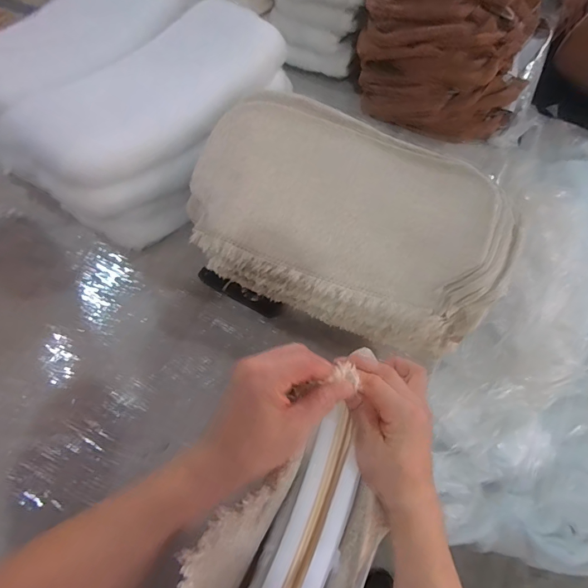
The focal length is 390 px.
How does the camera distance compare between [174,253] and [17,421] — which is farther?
[174,253]

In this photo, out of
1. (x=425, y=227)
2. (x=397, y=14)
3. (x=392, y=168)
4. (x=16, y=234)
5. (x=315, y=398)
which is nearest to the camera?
(x=315, y=398)

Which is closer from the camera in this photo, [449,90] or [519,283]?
[519,283]

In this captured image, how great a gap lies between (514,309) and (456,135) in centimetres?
41.4

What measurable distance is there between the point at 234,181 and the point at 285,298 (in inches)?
7.61

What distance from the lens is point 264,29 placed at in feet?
2.377

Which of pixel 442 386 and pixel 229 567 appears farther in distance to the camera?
pixel 442 386

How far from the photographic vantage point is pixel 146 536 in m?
0.316

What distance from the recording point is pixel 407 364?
0.403 metres

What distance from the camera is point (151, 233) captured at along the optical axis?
0.759m

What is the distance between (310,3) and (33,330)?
33.65 inches

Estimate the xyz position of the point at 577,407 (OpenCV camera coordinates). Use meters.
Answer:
(0.608, 0.243, 0.766)

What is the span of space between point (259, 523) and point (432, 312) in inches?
12.43

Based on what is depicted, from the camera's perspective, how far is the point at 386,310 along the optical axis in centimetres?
51.8

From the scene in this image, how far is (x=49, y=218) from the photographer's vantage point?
0.818 meters

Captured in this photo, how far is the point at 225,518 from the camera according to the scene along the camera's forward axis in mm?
328

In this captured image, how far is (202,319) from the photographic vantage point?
2.364 feet

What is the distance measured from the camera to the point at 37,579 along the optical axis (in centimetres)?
30.7

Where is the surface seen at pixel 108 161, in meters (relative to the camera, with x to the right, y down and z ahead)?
(-0.284, -0.207, 0.644)

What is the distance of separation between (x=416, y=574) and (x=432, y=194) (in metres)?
0.485

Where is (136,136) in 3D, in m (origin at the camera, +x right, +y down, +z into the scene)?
(-0.246, -0.253, 0.656)

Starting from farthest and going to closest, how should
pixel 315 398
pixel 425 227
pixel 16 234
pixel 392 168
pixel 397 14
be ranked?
pixel 16 234 > pixel 397 14 > pixel 392 168 > pixel 425 227 > pixel 315 398

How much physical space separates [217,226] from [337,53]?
1.919ft
